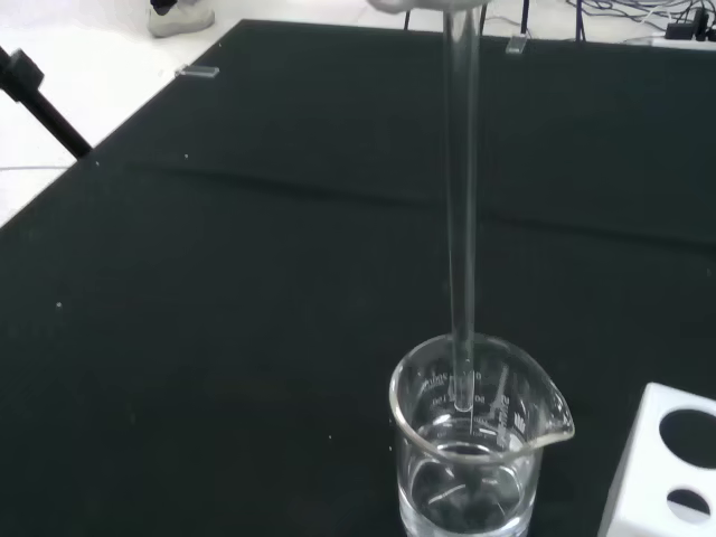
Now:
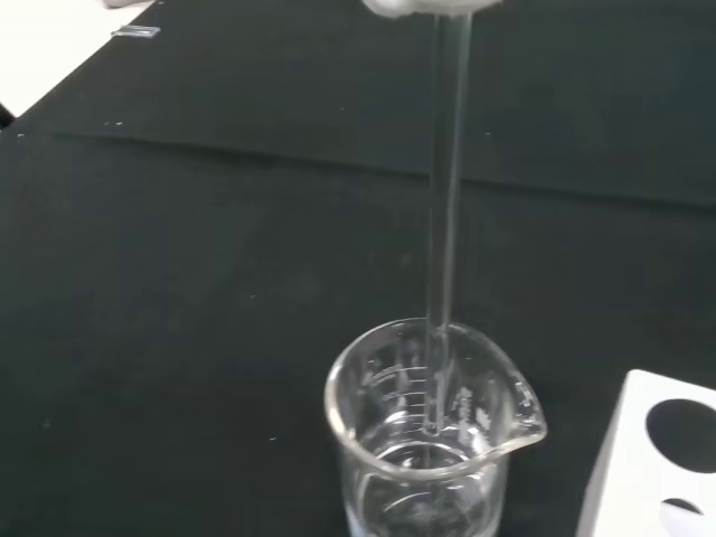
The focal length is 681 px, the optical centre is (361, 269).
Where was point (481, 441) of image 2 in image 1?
[517, 442]
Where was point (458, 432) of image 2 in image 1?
[496, 435]
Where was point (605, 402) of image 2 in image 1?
[626, 416]
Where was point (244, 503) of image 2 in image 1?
[306, 493]
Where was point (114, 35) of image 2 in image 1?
[178, 74]
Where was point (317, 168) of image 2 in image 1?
[365, 200]
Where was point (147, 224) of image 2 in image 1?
[213, 247]
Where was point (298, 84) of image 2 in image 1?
[346, 123]
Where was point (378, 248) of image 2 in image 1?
[421, 274]
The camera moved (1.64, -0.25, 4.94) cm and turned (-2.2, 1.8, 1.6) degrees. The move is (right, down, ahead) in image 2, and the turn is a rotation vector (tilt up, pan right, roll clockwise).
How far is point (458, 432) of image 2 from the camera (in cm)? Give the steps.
In image 1: (496, 435)
Lens distortion: small
Without the rotation = (496, 435) rotated by (2.2, -1.8, -1.6) degrees = (477, 403)
Shift in y = 403 − 432 = -29 px
Pixels from centre = 403 − 269 = 134 px
Depth = (focal length × move down − pixels from centre × move ahead) ÷ shift = (681 × (-0.25) − 134 × 4.94) ÷ (-29) = (-170.25 − 661.96) ÷ (-29) = -832.21 ÷ (-29) = 28.7 cm
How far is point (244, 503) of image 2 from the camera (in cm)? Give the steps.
In image 1: (306, 493)
Lens distortion: small
Without the rotation = (306, 493) rotated by (2.2, -1.8, -1.6) degrees = (291, 467)
Shift in x = 291 − 244 = 47 px
Pixels from centre = 291 − 361 = -70 px
Depth = (focal length × move right − pixels from centre × move ahead) ÷ shift = (681 × 1.64 − (-70) × 4.94) ÷ 47 = (1116.84 − (-345.8)) ÷ 47 = 1462.64 ÷ 47 = 31.1 cm
